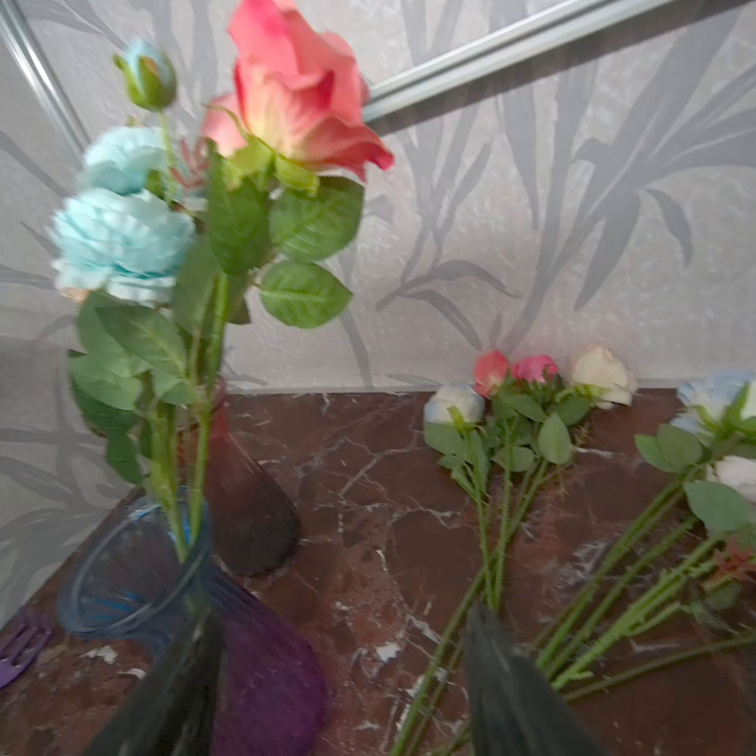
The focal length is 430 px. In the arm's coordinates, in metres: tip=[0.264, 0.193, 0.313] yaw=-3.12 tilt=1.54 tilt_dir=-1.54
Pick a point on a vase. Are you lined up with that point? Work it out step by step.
Vase: pixel (110, 607)
Going straight down, the gripper lands: below the picture
Gap right in the picture: about -0.190 m
Gap up in the picture: about 0.117 m
Picture right, in the arm's axes = (cos(yaw), sin(yaw)) = (cos(-3.12), sin(-3.12)) = (-1.000, -0.022)
Picture up, in the arm's axes = (-sin(yaw), cos(yaw)) = (0.022, -1.000)
Move = gap right * picture right + gap up * picture up = -0.190 * (-1.000, -0.022) + 0.117 * (0.022, -1.000) = (0.193, -0.113) m
New position = tip + move = (0.264, 0.193) + (0.193, -0.113) = (0.457, 0.080) m
Distance to move = sqrt(0.193^2 + (-0.113)^2) = 0.224 m
Lined up (within 0.02 m)? 0.224 >= 0.02, so no
